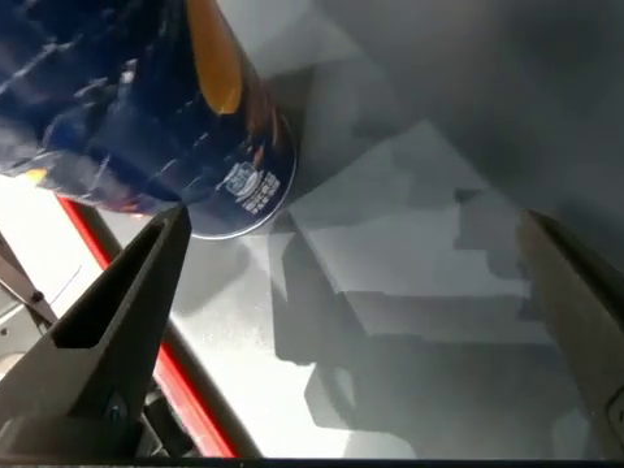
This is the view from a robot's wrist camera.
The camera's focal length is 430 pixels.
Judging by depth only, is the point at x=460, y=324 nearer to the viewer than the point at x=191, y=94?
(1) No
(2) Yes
1
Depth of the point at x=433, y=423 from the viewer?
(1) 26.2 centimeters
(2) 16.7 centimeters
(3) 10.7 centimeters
2
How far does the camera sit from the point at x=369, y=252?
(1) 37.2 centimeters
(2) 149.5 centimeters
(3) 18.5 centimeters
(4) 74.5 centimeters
3
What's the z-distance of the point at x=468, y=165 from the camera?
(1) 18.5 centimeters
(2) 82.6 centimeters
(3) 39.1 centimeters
1
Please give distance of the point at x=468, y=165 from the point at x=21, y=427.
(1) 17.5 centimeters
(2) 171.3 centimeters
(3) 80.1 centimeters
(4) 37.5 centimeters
1
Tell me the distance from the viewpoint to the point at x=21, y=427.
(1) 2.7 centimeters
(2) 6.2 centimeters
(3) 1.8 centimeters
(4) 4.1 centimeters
2
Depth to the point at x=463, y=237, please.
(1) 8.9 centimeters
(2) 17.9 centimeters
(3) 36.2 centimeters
2
